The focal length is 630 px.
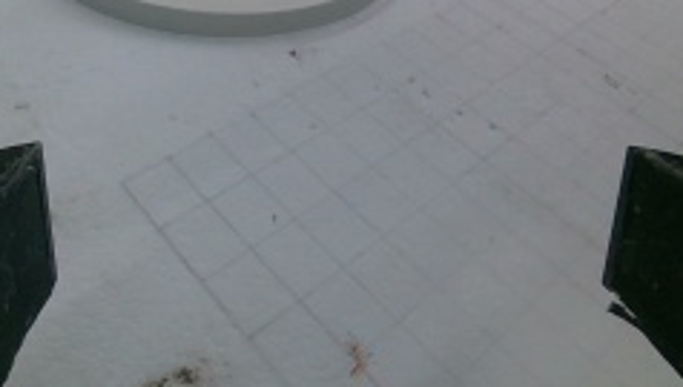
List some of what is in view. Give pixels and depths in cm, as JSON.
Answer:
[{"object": "white gridded mat", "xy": [348, 227], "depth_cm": 21.8}]

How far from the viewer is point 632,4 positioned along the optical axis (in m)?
0.34

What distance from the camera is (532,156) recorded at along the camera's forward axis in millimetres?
257

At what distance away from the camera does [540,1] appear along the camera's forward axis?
0.33 m

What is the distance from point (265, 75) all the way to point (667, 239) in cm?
19.0

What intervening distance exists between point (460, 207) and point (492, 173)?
23 mm

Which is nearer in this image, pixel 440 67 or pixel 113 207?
pixel 113 207

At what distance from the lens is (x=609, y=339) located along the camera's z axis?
0.694ft

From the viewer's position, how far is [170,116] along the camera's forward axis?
0.23 meters

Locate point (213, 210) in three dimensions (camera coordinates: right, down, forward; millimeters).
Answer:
(-44, 6, 211)

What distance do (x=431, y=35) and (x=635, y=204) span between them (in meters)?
0.21

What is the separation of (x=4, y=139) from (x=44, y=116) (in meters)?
0.02

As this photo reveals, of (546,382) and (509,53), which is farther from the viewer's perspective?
(509,53)

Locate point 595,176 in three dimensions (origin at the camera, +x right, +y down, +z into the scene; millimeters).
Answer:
(98, -7, 257)

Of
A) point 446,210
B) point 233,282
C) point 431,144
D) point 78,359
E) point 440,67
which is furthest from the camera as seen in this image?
point 440,67

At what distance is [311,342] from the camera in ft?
0.62

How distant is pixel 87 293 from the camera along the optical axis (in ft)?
0.60

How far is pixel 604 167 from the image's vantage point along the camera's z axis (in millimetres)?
261
